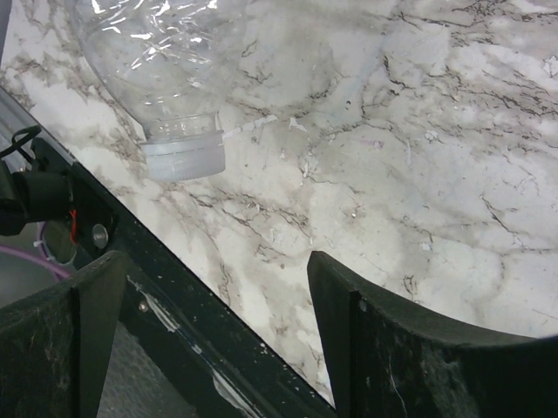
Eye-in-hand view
With y measured upward from the image's bottom edge, is the y of the bottle at <160, 45> greater than the y of the white cap at <187, 158>?
Yes.
If the picture stays fixed, which way must the frame move to put the white cap at <187, 158> in the centre, right or left?
Left.
If the gripper is at the image centre, which way, left or right, must it move in the image to reach the white cap at <187, 158>?
Left.
Reading the image line by line, starting at the top like a page of text, which of the bottle at <160, 45> or the white cap at <187, 158> comes earlier?
The bottle.
